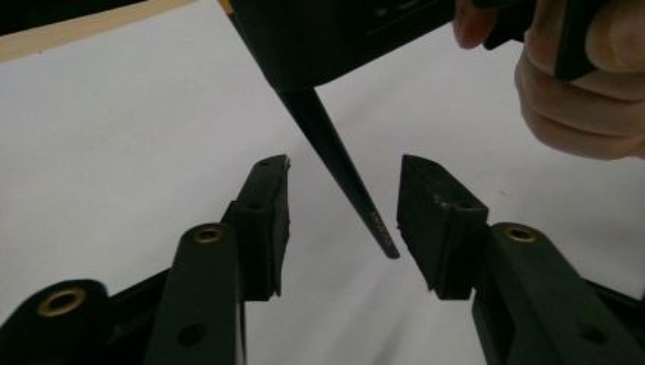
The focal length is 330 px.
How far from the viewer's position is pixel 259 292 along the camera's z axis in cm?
8.0

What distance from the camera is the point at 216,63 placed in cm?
30.2

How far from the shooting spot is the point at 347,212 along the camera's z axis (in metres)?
0.202

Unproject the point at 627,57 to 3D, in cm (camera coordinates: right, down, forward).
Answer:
(6.6, -2.7, 7.1)

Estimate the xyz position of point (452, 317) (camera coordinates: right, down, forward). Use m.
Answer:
(0.065, 0.067, 0.164)

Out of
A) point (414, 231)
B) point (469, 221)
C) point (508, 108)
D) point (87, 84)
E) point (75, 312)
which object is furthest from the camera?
point (508, 108)

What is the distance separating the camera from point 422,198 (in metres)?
0.088

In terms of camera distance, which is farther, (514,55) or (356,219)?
(514,55)

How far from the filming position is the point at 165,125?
23.8 centimetres

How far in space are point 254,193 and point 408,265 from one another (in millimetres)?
125

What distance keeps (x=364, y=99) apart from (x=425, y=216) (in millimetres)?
216

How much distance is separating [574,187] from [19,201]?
358mm

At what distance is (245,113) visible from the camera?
0.845 feet

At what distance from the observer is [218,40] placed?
0.332 metres

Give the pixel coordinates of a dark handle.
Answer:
(343, 178)

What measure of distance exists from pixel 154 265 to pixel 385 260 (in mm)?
121

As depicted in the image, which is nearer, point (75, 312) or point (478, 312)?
point (75, 312)

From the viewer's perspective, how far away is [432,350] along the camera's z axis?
15.2 cm
